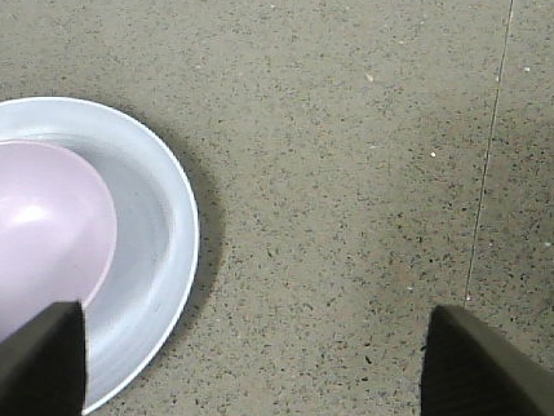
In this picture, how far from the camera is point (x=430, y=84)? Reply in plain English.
About 47.4 cm.
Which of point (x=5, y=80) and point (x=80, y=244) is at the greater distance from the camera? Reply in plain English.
Point (x=5, y=80) is deeper.
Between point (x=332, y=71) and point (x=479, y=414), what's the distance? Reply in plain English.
It's about 40.6 cm.
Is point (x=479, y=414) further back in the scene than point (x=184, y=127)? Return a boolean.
false
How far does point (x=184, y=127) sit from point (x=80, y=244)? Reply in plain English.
About 11.6 cm.
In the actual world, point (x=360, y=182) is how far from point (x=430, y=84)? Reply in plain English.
About 9.9 cm.
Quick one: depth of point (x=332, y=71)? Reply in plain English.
Roughly 48.2 cm.
